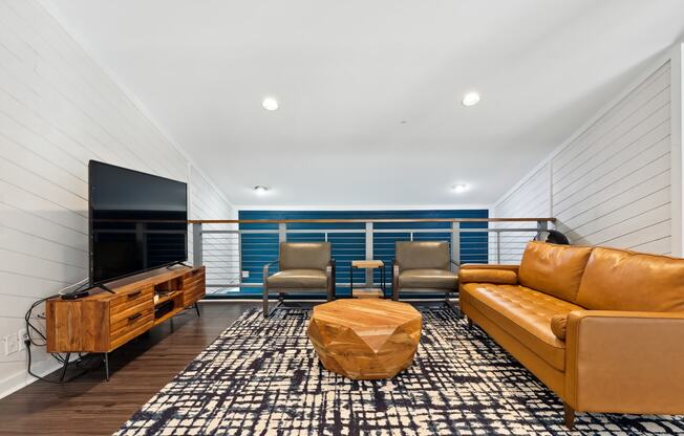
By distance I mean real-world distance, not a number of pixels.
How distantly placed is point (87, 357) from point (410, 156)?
166 inches

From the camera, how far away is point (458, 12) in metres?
2.29

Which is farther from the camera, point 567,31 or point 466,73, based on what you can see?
point 466,73

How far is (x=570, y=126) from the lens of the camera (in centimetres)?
369

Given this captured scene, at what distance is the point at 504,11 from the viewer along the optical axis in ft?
7.46

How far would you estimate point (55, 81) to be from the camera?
233 centimetres

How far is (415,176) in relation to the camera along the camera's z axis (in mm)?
5109

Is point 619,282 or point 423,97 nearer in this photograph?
point 619,282

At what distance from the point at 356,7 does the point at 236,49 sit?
110cm

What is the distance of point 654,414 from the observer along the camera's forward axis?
1.56 m

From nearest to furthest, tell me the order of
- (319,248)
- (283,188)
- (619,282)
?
(619,282) < (319,248) < (283,188)

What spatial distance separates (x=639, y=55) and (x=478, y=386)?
122 inches

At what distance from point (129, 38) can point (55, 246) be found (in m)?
1.78

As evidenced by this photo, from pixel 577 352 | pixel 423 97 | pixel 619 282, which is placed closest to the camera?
pixel 577 352

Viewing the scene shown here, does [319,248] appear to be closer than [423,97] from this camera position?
No

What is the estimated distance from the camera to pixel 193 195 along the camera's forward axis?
4.68m

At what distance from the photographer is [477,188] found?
18.1 ft

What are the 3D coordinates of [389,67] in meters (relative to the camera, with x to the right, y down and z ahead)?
(0.45, -1.41, 2.85)

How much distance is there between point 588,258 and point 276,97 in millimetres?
3171

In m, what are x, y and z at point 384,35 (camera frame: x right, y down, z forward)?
(0.35, -1.50, 2.49)

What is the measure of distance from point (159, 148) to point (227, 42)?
189 centimetres

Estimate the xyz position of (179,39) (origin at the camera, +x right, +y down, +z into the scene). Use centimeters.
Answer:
(-135, -149, 254)

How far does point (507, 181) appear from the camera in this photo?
5.23 metres
